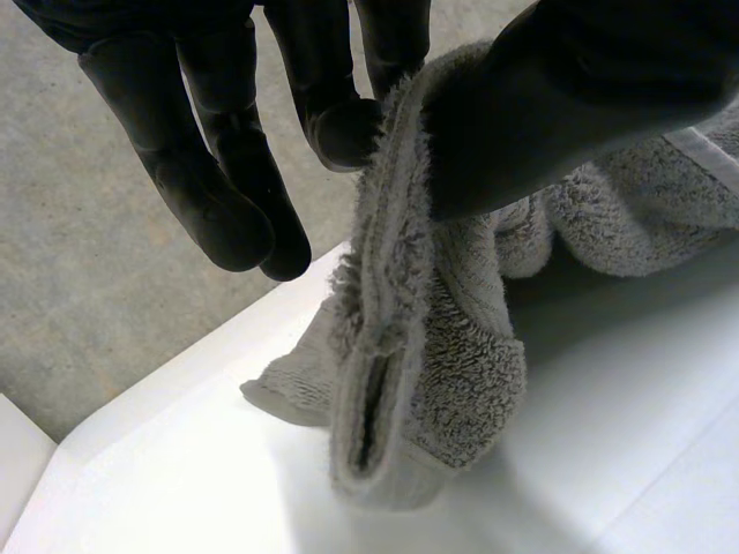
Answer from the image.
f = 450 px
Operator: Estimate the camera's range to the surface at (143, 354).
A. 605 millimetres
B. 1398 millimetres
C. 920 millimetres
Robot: A
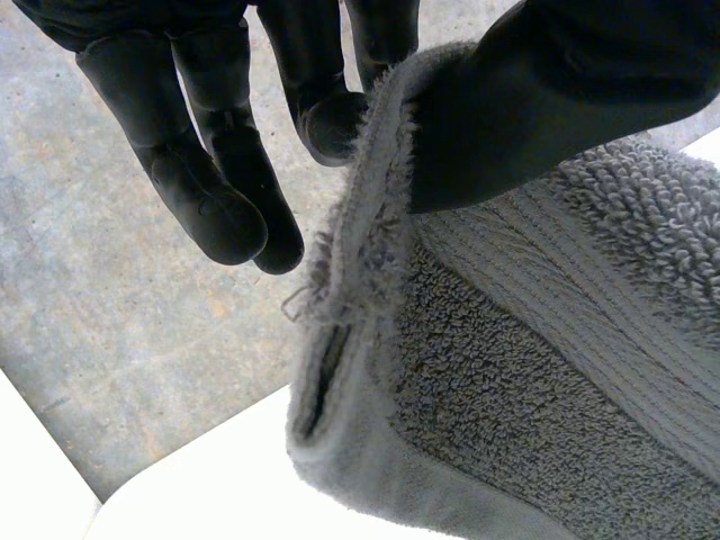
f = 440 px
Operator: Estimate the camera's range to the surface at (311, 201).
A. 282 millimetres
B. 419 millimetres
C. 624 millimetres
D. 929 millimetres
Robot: C
